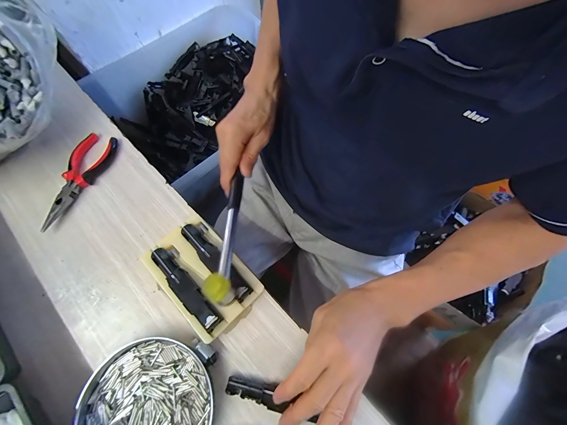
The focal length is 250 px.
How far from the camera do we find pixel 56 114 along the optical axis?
1.198 ft

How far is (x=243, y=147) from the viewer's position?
315 millimetres

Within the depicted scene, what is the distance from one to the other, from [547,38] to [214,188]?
0.53m

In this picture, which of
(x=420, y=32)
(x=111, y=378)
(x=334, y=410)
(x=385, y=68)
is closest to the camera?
(x=420, y=32)

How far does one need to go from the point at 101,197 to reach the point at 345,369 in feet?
1.26

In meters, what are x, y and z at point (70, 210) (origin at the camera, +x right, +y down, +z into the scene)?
(-0.299, -0.003, 0.348)

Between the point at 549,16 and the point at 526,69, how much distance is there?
2.4 centimetres

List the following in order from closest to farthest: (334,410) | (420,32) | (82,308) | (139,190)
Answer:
(420,32), (334,410), (82,308), (139,190)

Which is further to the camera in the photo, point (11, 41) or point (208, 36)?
point (208, 36)

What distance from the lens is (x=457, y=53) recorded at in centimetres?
15.5

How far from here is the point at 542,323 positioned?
28.9cm

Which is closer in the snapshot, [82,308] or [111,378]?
[111,378]

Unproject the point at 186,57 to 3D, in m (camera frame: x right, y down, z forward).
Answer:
(-0.252, -0.404, 0.645)

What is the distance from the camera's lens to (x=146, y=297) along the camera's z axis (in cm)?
31.2

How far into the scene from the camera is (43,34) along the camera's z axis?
1.244 feet

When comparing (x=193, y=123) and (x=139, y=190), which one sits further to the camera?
(x=193, y=123)

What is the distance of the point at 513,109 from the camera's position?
0.487 feet

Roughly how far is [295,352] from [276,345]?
0.93 inches

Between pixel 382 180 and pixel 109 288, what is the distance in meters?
0.38

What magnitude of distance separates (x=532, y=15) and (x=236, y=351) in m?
0.36

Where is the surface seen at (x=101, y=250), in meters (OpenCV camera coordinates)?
(-0.244, 0.051, 0.332)

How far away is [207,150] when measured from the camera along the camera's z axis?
0.66 m

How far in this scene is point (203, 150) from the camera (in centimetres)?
65.8
